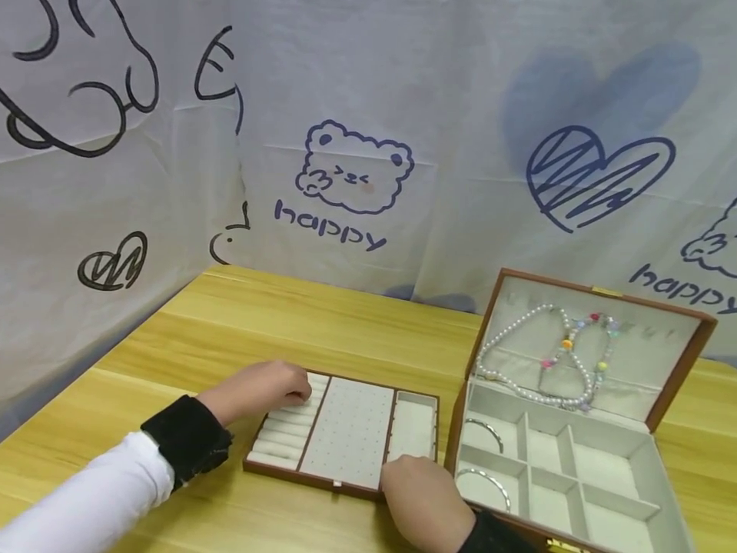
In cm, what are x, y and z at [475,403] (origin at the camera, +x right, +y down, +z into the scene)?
(14.7, 19.2, 52.9)

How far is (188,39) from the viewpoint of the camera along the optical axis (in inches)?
20.61

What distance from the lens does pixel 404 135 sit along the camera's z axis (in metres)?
0.566

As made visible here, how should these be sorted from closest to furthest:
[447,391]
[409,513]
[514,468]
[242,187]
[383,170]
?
1. [409,513]
2. [514,468]
3. [447,391]
4. [383,170]
5. [242,187]

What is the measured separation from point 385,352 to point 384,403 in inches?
4.77

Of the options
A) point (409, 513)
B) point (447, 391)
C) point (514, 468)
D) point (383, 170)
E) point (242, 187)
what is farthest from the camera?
point (242, 187)

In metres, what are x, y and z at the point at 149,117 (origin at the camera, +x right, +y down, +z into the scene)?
(-0.287, -0.230, 0.503)

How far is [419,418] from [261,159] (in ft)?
1.653

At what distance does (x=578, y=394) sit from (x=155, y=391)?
54.6 centimetres

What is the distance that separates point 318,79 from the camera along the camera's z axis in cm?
53.5

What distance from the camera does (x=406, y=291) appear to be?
747 millimetres

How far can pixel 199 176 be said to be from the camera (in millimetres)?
646

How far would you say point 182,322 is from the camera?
0.627 meters

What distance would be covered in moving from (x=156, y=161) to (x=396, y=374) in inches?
18.95

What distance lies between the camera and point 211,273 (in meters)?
0.754

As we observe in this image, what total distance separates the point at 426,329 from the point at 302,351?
231 millimetres

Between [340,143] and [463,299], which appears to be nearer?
[340,143]

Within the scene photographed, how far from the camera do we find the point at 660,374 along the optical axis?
47.4 cm

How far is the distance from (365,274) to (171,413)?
436mm

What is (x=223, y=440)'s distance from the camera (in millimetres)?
363

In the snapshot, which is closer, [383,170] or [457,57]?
[457,57]

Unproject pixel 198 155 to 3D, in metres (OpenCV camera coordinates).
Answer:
(-0.275, -0.216, 0.619)

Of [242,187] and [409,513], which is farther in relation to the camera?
[242,187]
